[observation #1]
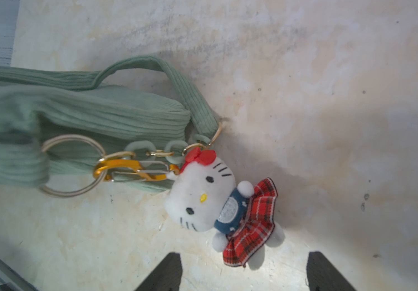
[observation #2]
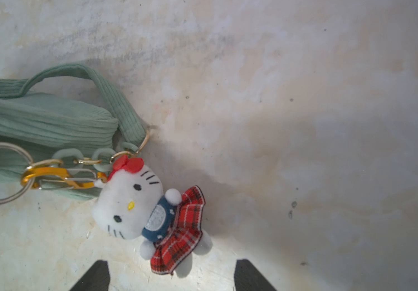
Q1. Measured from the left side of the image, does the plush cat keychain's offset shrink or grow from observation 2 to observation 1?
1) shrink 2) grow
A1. 2

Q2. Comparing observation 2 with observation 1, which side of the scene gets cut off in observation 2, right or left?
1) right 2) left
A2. 2

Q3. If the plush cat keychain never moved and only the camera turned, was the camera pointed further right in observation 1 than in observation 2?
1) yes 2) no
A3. 2

